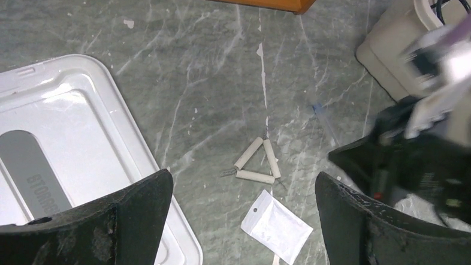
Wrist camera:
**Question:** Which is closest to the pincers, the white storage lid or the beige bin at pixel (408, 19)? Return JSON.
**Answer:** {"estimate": "white storage lid"}

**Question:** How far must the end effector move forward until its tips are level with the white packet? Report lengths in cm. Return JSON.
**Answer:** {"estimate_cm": 5.6}

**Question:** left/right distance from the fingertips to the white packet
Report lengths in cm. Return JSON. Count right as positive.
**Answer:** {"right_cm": 3.1}

